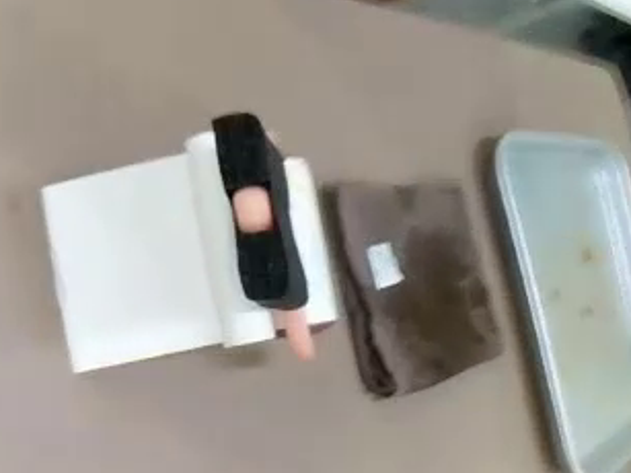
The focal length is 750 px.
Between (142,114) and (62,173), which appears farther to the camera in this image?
(142,114)

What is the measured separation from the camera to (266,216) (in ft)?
1.019

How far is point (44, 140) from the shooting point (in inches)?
15.86

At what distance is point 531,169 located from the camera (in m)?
0.765

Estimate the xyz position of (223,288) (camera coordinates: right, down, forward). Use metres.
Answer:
(-0.046, 0.025, 0.364)

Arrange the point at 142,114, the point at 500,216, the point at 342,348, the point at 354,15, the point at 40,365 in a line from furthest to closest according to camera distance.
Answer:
1. the point at 500,216
2. the point at 354,15
3. the point at 342,348
4. the point at 142,114
5. the point at 40,365

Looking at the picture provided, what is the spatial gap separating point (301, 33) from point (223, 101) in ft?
0.359

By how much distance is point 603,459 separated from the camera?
705 millimetres

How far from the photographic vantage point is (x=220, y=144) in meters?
0.312

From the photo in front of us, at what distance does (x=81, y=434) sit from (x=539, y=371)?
0.447 metres

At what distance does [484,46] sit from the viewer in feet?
2.510

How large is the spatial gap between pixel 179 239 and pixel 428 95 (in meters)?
0.360

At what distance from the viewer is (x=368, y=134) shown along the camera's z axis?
0.597 meters

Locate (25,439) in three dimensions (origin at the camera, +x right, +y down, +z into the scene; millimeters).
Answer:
(-150, 102, 354)

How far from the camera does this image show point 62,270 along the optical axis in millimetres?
387

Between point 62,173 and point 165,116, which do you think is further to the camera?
point 165,116

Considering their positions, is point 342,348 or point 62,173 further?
point 342,348

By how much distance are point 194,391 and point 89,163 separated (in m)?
0.147

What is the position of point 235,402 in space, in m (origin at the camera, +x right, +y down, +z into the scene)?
(-0.050, 0.101, 0.449)

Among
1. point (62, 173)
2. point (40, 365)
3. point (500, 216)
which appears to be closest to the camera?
point (40, 365)

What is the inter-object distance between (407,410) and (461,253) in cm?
14.8

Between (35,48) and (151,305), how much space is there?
17.0 cm

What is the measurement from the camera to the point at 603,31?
3.381m
